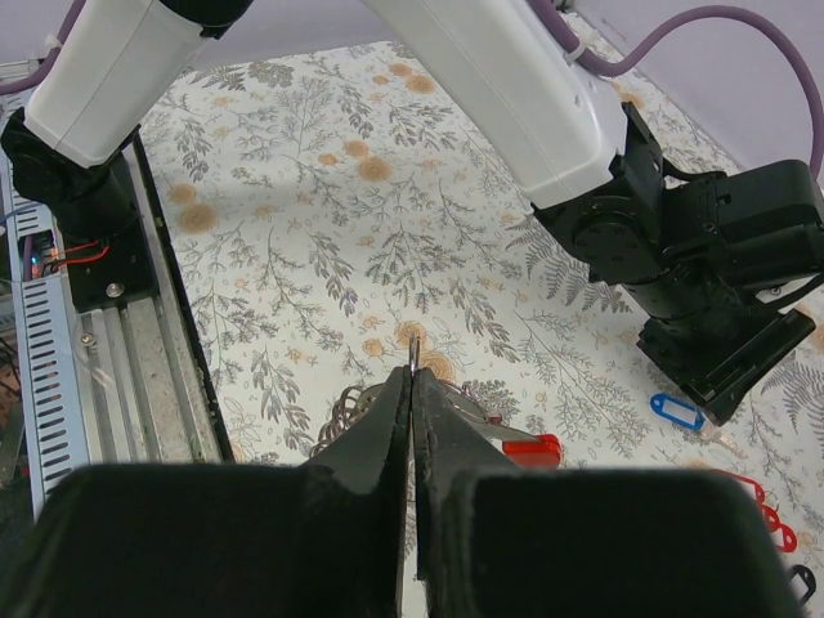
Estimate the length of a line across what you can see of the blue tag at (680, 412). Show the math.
True size: about 5.2 cm
Edges: (650, 400), (704, 422)
Size in the image = sqrt((704 - 650)^2 + (422 - 400)^2) = 58 px
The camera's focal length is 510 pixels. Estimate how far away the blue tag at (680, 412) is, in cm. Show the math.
Distance from the camera = focal length * true size / size in the image = 510 * 5.2 / 58 = 45.7 cm
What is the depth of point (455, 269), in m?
0.521
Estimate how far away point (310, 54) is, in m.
0.691
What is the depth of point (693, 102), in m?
0.723
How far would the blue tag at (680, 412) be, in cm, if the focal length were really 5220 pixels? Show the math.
Distance from the camera = focal length * true size / size in the image = 5220 * 5.2 / 58 = 468.0 cm
